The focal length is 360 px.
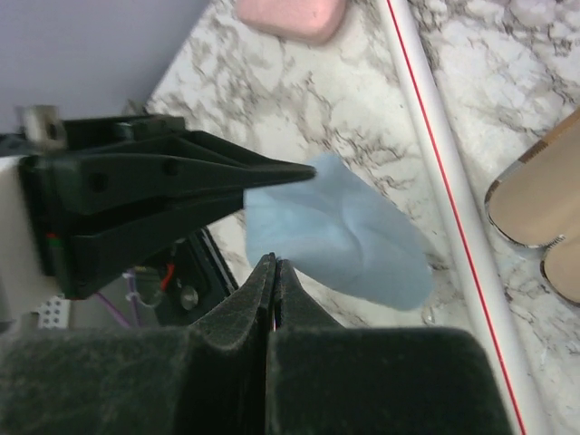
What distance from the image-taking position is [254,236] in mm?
182

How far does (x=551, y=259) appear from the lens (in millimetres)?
228

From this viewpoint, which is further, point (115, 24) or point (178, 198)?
point (115, 24)

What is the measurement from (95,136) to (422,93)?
0.758 feet

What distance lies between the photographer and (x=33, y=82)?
0.521m

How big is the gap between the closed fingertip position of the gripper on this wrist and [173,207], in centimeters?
5.7

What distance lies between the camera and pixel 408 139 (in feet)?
1.010

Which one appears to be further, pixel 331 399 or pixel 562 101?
pixel 562 101

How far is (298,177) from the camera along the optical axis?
19.3 centimetres

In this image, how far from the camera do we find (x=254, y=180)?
7.12 inches

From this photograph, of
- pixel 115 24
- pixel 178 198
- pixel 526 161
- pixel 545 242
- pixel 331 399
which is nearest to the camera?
pixel 331 399

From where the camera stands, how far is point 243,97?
1.448ft

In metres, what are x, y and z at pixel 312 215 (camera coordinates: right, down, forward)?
(0.010, -0.003, 0.185)

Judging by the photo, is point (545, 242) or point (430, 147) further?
point (430, 147)

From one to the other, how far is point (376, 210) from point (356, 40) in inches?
9.21

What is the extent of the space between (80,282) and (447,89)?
0.295m

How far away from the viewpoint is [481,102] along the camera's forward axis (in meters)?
0.276

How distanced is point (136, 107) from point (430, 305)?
577 millimetres

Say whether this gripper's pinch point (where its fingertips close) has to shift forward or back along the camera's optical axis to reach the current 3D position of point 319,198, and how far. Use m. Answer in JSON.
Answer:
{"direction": "forward", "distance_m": 0.044}

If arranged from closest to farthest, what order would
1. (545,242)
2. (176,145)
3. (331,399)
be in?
(331,399), (176,145), (545,242)

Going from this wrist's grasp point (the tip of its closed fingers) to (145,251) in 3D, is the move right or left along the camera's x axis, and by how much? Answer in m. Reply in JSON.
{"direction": "left", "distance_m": 0.060}

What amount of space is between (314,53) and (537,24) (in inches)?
8.02

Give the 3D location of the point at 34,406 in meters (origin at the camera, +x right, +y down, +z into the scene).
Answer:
(-0.021, 0.015, 0.029)

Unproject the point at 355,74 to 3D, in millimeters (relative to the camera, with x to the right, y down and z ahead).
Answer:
(62, -143, 348)

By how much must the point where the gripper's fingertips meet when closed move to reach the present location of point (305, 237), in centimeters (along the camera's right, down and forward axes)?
(1.2, -1.1, 2.9)

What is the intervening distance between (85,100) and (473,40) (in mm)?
571

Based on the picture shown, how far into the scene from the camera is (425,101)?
274 mm
